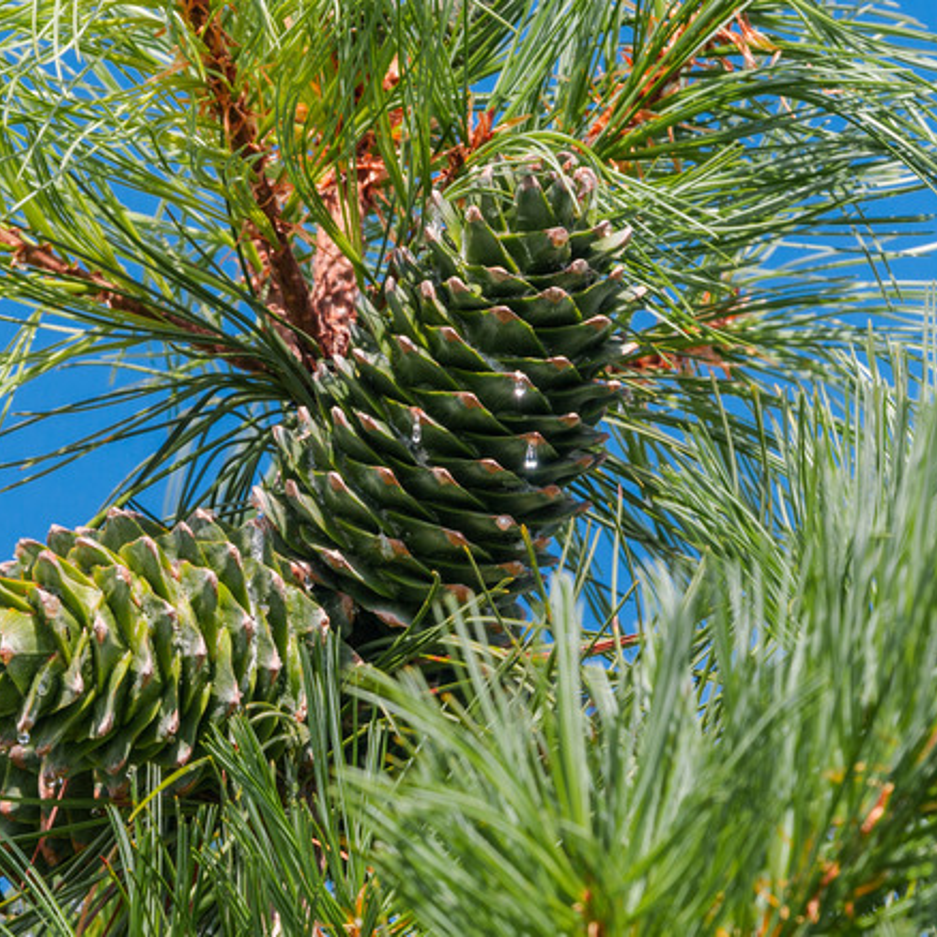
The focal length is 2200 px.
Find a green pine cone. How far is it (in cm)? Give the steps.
Location: (461, 407)
Edges: (354, 638), (589, 172)
Apparent size = √((589 - 354)² + (638 - 172)²) = 522 px
Physical size ≈ 12.6 cm
Distance = focal length × physical size / apparent size = 2200 × 12.6 / 522 = 53.1 cm
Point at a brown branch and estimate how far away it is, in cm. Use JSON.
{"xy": [28, 251], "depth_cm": 60.7}
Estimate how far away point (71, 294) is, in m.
0.613
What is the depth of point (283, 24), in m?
0.581
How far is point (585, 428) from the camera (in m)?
0.535
